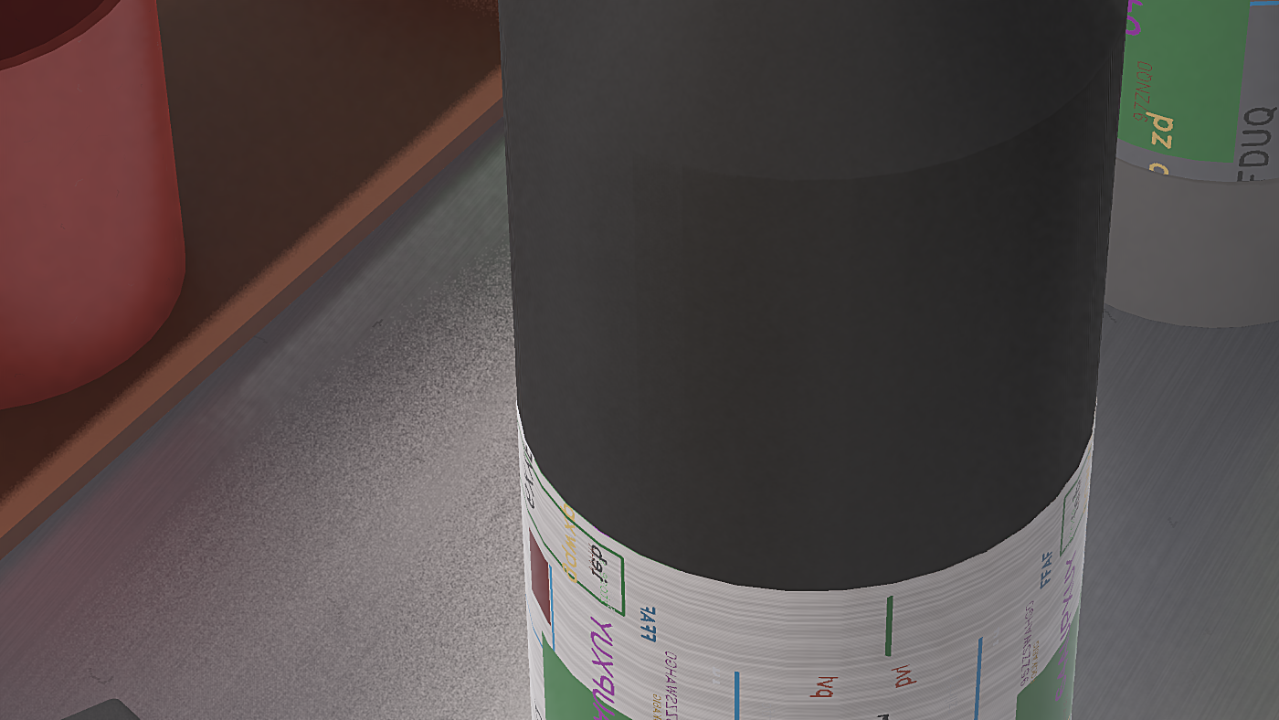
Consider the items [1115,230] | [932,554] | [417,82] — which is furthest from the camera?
[417,82]

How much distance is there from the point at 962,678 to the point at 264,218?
1.027 ft

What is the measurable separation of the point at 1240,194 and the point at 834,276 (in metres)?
0.305

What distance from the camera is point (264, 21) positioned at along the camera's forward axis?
3.093 feet

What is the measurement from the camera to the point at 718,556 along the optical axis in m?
0.594

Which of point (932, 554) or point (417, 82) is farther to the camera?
point (417, 82)

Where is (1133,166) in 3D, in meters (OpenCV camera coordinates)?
(0.101, -0.040, 0.846)

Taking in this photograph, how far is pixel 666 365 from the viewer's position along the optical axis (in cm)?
57.3

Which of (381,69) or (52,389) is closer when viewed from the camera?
(52,389)

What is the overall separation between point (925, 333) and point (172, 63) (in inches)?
15.70

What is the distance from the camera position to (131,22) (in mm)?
815

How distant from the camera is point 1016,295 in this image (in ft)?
1.871

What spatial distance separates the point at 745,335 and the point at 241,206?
0.346m

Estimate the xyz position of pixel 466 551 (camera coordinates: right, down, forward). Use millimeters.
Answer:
(-34, 38, 822)

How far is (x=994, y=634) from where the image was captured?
61.5 centimetres

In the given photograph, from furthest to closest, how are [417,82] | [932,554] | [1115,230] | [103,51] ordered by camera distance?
[417,82] > [1115,230] > [103,51] > [932,554]

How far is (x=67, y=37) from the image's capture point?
2.623ft

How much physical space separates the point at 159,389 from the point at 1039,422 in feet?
0.991

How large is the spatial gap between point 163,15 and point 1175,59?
0.249 m

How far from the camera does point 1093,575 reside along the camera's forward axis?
0.815 m

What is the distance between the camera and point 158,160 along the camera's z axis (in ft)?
2.772

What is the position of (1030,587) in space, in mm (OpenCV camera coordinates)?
(58, 34, 616)
